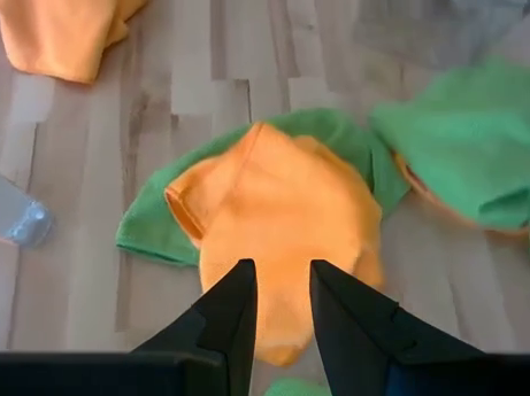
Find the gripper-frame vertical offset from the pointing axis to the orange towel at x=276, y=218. 56 millimeters down
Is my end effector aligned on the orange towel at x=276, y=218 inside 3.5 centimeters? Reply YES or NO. NO
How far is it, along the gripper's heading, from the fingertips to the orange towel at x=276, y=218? 191 millimeters
